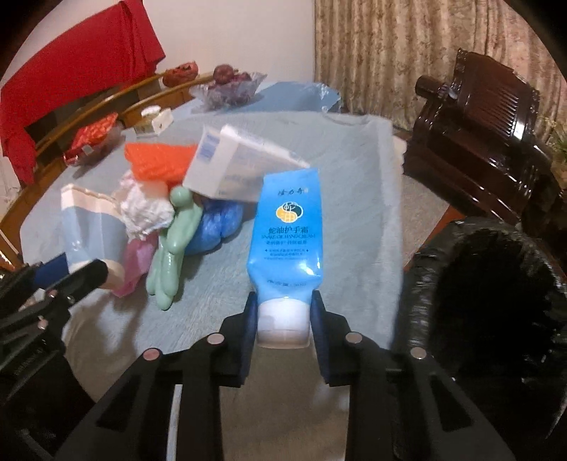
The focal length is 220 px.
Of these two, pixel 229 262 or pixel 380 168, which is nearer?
pixel 229 262

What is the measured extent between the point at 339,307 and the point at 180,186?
6.61 inches

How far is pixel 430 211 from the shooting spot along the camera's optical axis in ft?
3.07

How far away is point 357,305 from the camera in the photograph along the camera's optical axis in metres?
0.16

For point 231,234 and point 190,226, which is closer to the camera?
point 190,226

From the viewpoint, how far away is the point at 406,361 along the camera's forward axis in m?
0.06

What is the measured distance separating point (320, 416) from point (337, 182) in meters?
0.26

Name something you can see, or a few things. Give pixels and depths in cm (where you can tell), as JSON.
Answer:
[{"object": "bright blue hand-cream tube", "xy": [285, 227], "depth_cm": 14.1}, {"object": "black-lined trash bin", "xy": [496, 301]}]

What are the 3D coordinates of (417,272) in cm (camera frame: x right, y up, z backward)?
(11.1, -2.6, -15.5)

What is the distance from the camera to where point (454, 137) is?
0.78 metres

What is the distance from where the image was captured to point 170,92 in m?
0.97

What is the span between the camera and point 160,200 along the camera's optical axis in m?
0.16

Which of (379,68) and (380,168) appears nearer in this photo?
(380,168)

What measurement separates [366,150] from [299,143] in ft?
0.38

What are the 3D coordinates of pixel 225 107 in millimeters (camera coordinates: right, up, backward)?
(-185, 430, -585)

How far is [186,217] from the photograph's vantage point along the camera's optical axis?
172 mm

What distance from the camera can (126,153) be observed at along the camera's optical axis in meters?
0.14

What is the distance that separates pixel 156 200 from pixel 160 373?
14.7 cm
